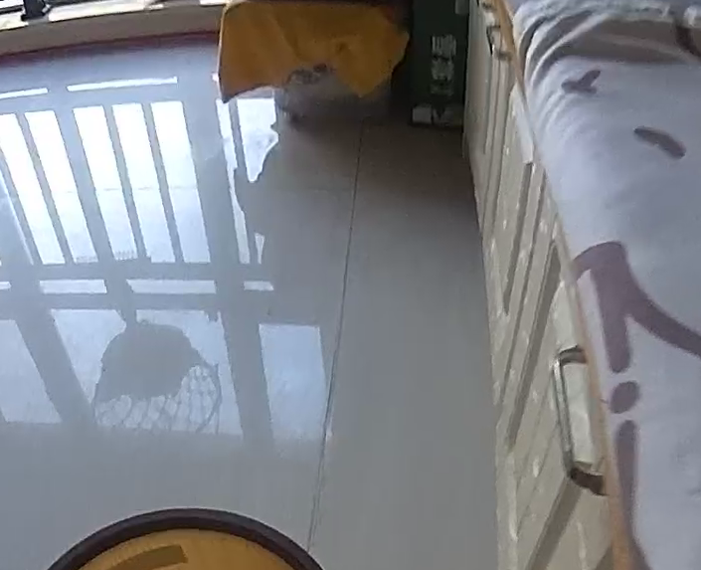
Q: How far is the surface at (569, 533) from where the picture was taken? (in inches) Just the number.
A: 17.1
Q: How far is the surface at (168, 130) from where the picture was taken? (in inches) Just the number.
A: 60.8
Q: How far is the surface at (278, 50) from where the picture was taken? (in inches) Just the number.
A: 52.8
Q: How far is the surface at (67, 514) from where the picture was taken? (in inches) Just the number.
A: 32.2
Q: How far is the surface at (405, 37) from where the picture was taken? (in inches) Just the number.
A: 52.8
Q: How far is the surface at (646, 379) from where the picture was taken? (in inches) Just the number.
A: 9.8
